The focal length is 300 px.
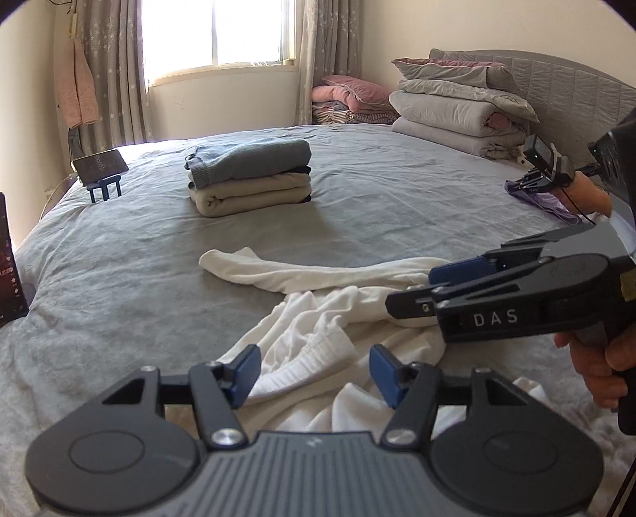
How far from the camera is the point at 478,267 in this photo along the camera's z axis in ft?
0.622

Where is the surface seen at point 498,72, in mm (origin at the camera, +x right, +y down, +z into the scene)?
(829, -930, 892)

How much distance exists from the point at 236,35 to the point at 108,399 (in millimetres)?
2927

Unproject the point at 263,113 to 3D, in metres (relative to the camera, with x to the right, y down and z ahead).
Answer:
(-0.435, -1.456, 2.276)

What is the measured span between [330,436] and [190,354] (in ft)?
0.609

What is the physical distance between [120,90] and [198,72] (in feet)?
2.176

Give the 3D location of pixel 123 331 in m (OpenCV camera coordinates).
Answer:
(-0.172, 0.046, 0.228)

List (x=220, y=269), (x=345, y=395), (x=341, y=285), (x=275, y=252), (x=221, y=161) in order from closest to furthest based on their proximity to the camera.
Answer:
1. (x=345, y=395)
2. (x=341, y=285)
3. (x=220, y=269)
4. (x=275, y=252)
5. (x=221, y=161)

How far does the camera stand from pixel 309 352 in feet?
0.570

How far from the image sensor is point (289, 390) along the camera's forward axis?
160 millimetres

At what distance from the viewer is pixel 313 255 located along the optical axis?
0.341 m

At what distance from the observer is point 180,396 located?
8.9cm

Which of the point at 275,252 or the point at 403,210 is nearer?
the point at 275,252

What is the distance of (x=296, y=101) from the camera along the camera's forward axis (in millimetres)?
2327

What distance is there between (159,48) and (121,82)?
0.475 meters

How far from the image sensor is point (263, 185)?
0.451m

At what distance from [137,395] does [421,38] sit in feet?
8.626

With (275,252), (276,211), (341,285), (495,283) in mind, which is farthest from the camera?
(276,211)

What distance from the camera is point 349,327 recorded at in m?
0.210

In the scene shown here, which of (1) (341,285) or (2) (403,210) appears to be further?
(2) (403,210)

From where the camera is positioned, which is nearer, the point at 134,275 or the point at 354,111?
the point at 134,275

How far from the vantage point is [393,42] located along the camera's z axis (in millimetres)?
1886

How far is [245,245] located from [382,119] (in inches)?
83.89
